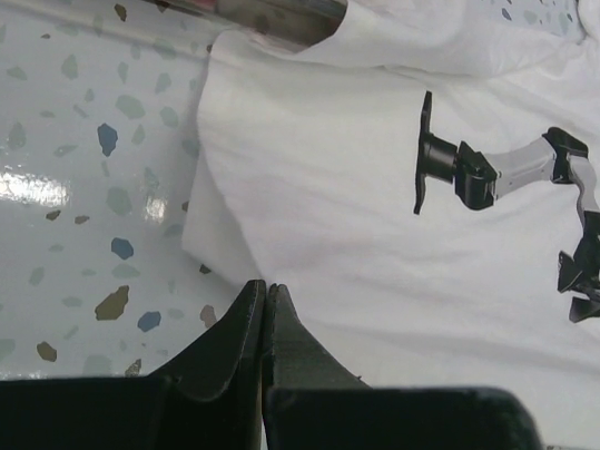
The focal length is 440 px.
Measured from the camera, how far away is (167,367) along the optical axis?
7.8cm

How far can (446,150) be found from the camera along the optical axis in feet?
1.332

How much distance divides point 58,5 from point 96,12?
0.023 metres

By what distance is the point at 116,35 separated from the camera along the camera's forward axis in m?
0.292

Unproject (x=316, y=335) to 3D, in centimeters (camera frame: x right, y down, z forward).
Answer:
(1.3, 8.5, 33.3)

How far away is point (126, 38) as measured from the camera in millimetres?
295

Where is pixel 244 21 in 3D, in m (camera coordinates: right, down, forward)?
(-0.041, -0.148, 0.311)

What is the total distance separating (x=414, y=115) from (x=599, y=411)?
368mm

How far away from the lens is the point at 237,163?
12.63 inches

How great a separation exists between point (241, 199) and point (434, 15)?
18.8cm

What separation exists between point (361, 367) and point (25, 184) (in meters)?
0.273

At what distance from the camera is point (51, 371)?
0.259 metres

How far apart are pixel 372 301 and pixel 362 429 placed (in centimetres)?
33.5

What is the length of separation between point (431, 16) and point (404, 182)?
0.449ft

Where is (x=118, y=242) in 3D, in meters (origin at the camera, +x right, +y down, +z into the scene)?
(-0.119, 0.011, 0.282)

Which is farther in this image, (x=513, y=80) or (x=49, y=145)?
(x=513, y=80)

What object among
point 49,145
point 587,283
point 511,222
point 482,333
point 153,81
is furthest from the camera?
point 587,283

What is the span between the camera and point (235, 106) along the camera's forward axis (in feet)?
1.062

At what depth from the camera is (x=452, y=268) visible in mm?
395

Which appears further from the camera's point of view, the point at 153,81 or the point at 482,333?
the point at 482,333

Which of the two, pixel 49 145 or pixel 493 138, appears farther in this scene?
pixel 493 138

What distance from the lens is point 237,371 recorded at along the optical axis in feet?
0.246

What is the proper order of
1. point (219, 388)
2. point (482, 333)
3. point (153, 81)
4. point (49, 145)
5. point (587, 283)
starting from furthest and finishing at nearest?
1. point (587, 283)
2. point (482, 333)
3. point (153, 81)
4. point (49, 145)
5. point (219, 388)
